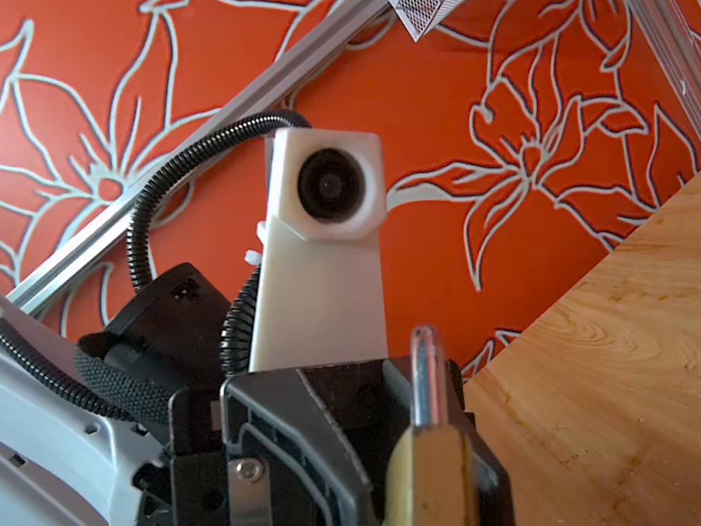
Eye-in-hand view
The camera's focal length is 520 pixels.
The point at (619, 518) appears at a camera distance of 12.2 inches.
From the viewpoint of this photo, the point at (233, 413) is 5.7 inches away.
The estimated depth of the point at (319, 93) from the camera is 27.0 inches.
Looking through the camera, the point at (222, 257) is about 27.4 inches away.
As far as I can tell, the point at (449, 51) is 27.0 inches from the camera.
Measured point to point, the point at (233, 413) and the point at (187, 4) are 24.9 inches apart.
In this image, the depth of the point at (187, 4) is roughly 26.5 inches.
The estimated depth of the point at (362, 57) from the camera is 26.9 inches.
